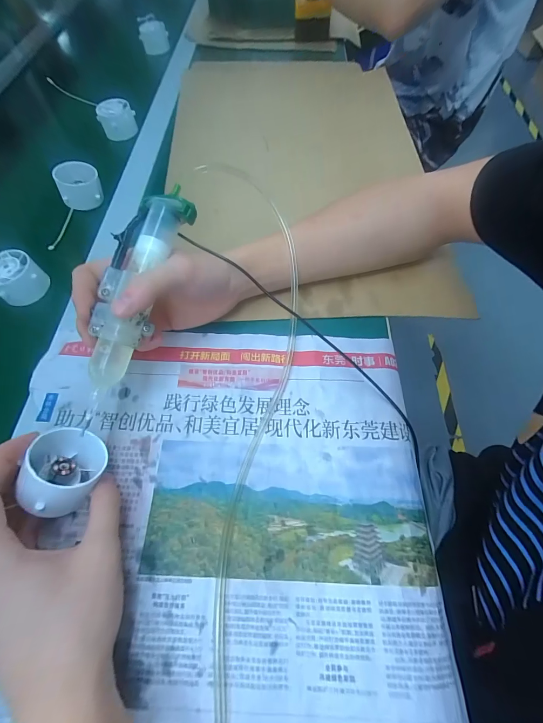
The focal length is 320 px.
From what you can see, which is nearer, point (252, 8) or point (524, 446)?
point (524, 446)

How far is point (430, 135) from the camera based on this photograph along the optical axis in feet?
2.47

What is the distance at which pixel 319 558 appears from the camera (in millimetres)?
240

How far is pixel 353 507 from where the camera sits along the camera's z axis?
0.26 m

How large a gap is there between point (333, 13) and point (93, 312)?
0.69 m

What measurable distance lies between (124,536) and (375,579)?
0.603 ft

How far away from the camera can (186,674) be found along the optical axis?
0.21 m

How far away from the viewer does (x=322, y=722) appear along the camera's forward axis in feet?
0.67

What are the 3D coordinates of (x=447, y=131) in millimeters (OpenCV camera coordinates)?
(423, -558, 752)

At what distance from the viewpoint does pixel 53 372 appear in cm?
29.2

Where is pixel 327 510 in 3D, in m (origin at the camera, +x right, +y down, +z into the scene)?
(0.043, 0.114, 0.253)

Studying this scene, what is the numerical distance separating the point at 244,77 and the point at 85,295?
62.0cm

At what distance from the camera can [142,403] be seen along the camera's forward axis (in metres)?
0.29

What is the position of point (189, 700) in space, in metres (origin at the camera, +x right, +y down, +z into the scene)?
(-0.051, 0.207, 0.206)

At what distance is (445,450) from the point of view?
439 millimetres

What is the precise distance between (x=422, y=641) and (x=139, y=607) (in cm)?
18.9

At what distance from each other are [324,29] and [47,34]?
116.1 centimetres

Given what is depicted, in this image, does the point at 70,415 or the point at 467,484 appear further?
the point at 467,484

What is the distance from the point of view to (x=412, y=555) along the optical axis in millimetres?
242

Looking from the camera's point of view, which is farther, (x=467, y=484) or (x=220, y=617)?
(x=467, y=484)

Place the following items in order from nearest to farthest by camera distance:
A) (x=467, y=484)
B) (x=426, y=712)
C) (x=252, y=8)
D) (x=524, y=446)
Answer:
(x=426, y=712) < (x=524, y=446) < (x=467, y=484) < (x=252, y=8)

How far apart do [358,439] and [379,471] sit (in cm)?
2.9

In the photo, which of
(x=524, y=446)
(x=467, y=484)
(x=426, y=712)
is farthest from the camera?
(x=467, y=484)
